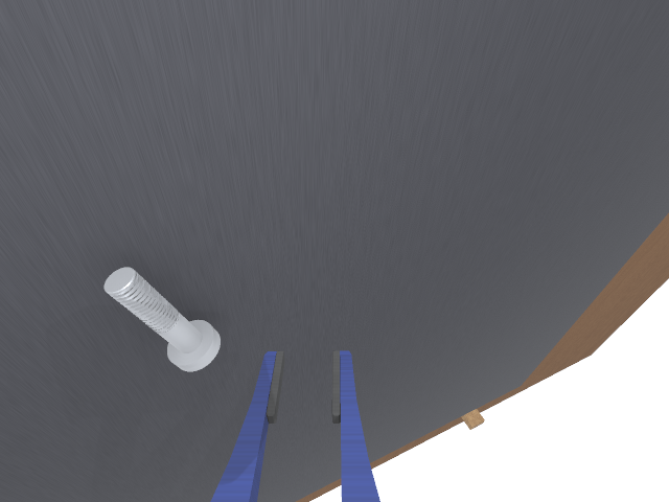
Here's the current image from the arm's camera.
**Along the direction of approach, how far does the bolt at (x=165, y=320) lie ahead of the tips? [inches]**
About 1 in

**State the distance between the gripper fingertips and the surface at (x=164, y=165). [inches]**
About 3 in

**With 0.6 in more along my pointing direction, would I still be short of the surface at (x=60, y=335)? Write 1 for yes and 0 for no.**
1

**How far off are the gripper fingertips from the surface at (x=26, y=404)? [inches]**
About 6 in

